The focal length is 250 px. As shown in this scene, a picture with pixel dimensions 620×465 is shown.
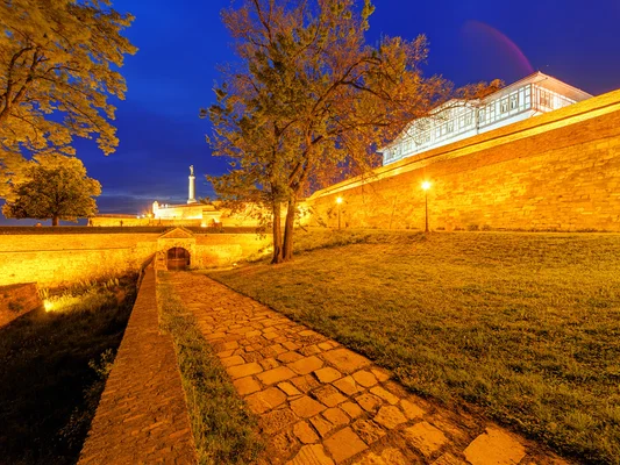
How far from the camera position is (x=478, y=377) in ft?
8.83

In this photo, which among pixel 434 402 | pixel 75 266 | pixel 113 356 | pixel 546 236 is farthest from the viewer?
pixel 75 266

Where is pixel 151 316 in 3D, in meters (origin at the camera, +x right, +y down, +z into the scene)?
(-2.88, 1.53, 4.45)

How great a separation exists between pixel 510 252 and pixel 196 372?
9.19m

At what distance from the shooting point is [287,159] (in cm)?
925

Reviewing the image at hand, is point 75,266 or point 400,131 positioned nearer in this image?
point 400,131

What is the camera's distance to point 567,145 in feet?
37.6

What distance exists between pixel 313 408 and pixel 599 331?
394cm

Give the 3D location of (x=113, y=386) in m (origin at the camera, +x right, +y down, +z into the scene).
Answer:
(-1.84, 1.44, 2.28)

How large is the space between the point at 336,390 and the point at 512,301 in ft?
12.9

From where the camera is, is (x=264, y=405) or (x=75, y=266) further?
(x=75, y=266)

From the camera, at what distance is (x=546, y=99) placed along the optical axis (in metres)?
27.2

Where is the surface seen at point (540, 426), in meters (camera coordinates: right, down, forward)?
(1.81, 1.53, 2.07)

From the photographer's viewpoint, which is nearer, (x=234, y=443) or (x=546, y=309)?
(x=234, y=443)

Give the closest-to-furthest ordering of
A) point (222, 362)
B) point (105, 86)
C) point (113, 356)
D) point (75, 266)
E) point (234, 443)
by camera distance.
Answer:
point (234, 443) < point (222, 362) < point (113, 356) < point (105, 86) < point (75, 266)

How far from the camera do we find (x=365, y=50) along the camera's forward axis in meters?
9.15

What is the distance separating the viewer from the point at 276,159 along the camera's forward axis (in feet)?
28.2

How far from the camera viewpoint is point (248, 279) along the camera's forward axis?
8589mm

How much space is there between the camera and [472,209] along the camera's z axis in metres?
14.9

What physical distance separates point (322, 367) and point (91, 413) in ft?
8.66

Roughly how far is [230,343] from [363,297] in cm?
306

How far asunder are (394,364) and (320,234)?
51.5 ft

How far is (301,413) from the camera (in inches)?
91.6
